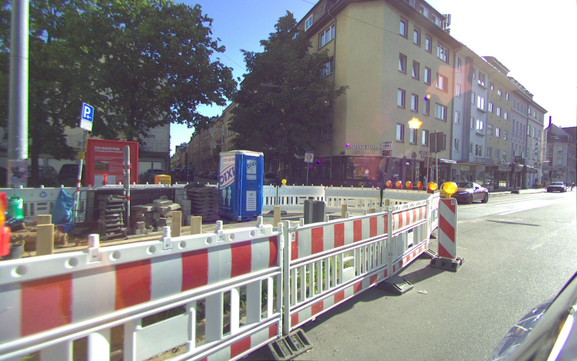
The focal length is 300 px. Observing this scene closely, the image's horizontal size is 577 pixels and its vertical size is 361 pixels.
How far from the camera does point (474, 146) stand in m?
34.3

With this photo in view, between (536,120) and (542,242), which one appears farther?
(536,120)

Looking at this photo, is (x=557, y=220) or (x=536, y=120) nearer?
(x=557, y=220)

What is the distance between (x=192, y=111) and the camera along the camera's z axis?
23161 mm

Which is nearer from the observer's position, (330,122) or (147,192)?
(147,192)

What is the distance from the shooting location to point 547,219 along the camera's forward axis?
11.2 m

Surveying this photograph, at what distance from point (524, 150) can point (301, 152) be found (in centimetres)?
4391

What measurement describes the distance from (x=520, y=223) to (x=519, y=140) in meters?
46.0

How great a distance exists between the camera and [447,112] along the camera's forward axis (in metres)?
29.5

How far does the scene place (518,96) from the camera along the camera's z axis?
44938mm

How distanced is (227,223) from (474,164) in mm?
35384

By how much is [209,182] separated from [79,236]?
4.57 meters

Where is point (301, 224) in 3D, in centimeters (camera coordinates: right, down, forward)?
(53, 143, 925)

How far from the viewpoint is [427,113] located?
26685 millimetres

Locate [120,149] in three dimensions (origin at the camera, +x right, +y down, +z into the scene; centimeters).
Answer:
(-561, -92, 1015)

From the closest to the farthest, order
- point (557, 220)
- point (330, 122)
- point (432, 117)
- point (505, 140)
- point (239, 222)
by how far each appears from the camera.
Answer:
point (239, 222) < point (557, 220) < point (330, 122) < point (432, 117) < point (505, 140)

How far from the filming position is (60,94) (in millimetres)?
16443

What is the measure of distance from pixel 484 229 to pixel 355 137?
1446cm

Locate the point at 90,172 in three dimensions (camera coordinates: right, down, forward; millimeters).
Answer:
(-6304, -149, 9663)

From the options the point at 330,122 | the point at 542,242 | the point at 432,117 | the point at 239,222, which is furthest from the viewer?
the point at 432,117

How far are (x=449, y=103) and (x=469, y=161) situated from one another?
252 inches

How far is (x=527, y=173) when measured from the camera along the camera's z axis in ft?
164

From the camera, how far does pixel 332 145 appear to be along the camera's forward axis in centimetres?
2444
